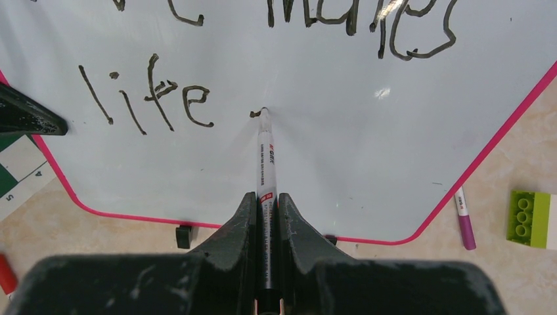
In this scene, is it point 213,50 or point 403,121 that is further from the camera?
point 403,121

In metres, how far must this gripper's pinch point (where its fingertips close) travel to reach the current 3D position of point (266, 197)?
0.019

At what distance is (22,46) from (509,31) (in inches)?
11.21

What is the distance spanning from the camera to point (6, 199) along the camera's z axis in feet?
0.979

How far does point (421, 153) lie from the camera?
0.714 ft

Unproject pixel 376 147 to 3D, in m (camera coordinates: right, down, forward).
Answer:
(0.074, -0.009, 0.216)

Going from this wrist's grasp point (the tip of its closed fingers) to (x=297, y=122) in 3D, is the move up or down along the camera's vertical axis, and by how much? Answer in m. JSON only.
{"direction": "up", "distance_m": 0.047}

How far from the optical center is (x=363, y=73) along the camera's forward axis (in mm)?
175

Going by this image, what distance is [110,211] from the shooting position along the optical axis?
0.288 m

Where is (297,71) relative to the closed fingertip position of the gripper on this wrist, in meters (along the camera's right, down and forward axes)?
(0.015, -0.075, 0.028)

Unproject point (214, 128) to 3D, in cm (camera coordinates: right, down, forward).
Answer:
(-4.8, -2.3, 21.1)

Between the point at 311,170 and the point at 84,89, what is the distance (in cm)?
17.6

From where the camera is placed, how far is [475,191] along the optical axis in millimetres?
347

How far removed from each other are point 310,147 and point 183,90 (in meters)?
0.100

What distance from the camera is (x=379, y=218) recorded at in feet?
0.909

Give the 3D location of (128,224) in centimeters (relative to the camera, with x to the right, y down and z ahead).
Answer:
(-16.7, 7.1, 31.2)

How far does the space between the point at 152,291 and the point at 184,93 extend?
177 mm

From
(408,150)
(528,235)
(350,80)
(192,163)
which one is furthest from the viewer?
(528,235)

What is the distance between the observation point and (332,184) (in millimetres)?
247

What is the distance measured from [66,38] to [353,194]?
236mm

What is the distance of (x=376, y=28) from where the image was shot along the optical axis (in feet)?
0.513

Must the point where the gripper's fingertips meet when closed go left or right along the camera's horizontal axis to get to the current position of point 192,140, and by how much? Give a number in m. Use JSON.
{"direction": "left", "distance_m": 0.063}

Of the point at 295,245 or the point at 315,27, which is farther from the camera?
the point at 315,27

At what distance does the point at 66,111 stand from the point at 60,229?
0.553 feet

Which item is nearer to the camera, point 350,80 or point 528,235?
point 350,80

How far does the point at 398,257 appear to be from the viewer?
1.103 feet

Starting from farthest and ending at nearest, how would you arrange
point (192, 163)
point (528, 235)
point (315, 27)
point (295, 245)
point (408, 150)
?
point (528, 235) > point (192, 163) > point (408, 150) > point (315, 27) > point (295, 245)
